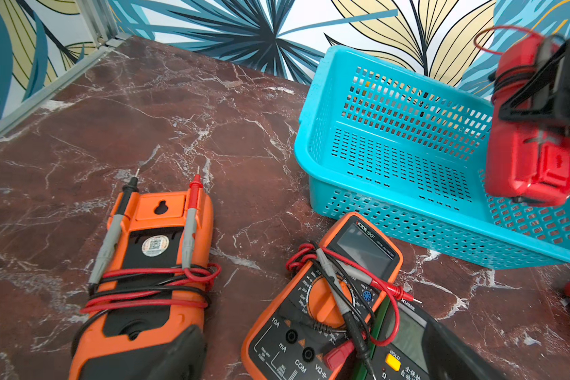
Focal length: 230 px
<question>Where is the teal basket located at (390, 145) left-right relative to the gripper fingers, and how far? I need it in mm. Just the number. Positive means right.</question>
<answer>+141</answer>
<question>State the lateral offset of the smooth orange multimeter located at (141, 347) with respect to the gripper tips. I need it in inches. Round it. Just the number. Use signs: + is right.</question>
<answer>-5</answer>
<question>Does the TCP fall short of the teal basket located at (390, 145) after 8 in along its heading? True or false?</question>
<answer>True</answer>
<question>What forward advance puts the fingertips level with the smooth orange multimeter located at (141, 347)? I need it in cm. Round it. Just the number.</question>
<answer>3</answer>
